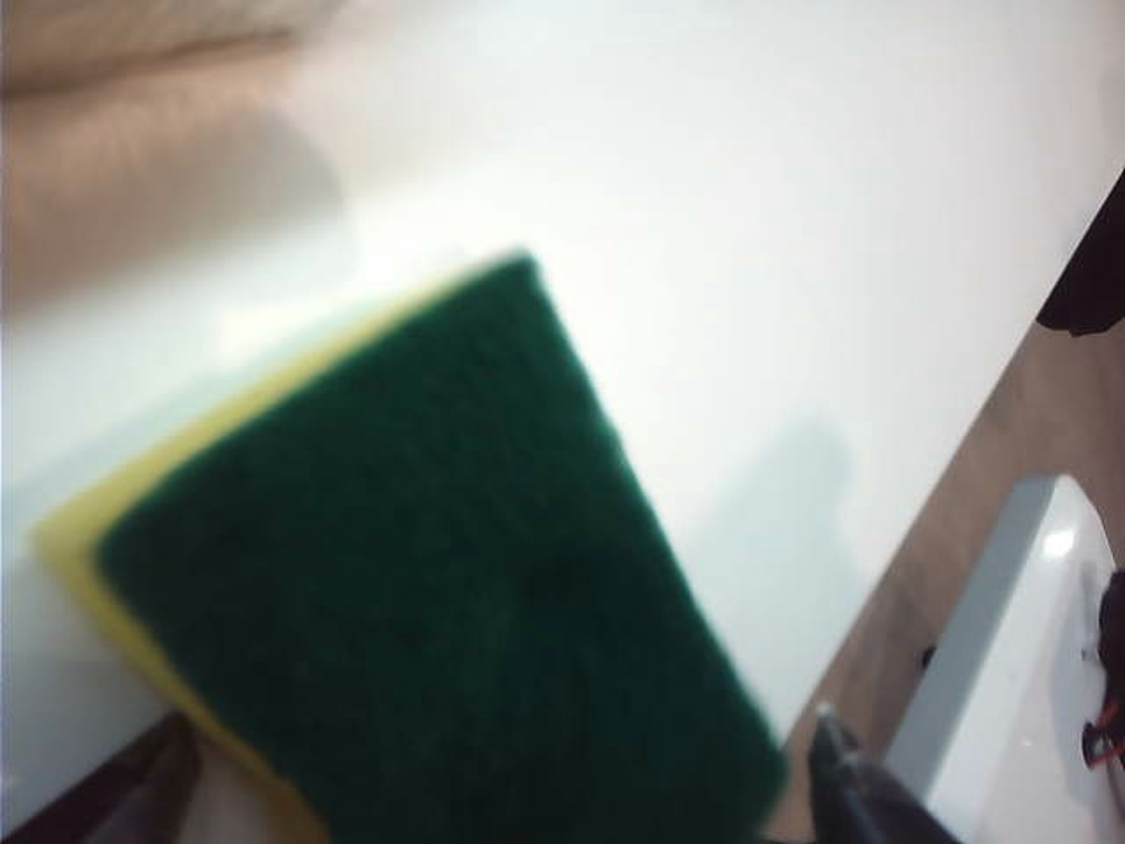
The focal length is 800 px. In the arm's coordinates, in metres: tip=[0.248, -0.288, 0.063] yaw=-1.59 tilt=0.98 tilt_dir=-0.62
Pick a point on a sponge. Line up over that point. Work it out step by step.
Sponge: pixel (424, 581)
Going straight down, the gripper lands at: (384, 719)
Error right in the picture ≈ 0.005 m
Error up in the picture ≈ 0.020 m
Picture right, in the arm's axes = (cos(yaw), sin(yaw)) = (cos(-1.59), sin(-1.59)) = (-0.019, -1.000)
Picture up, in the arm's axes = (-sin(yaw), cos(yaw)) = (1.000, -0.019)
Move = error right · picture right + error up · picture up = 0.005 · (-0.019, -1.000) + 0.020 · (1.000, -0.019) = (0.020, -0.005) m
Goal = tip + move = (0.248, -0.288) + (0.020, -0.005) = (0.268, -0.293) m
Distance to move = √(0.020² + (-0.005)²) = 0.021 m
Lined up before the move (within 0.02 m)? 0.021 ≥ 0.02, so no
